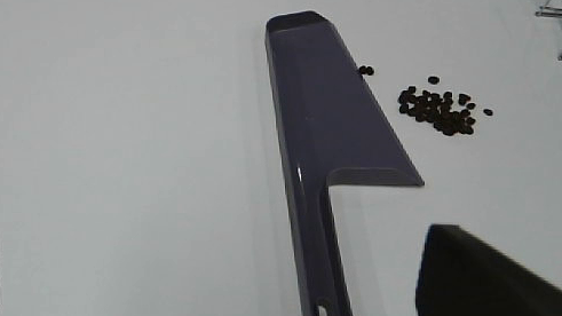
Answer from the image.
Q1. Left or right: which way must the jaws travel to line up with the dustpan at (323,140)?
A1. Right for the dustpan.

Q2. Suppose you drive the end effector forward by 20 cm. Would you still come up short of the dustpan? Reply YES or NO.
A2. YES

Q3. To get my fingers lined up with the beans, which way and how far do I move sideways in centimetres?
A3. Looks like 20.1 cm right.

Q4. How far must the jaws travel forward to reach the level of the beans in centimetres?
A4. Still 35.6 cm.

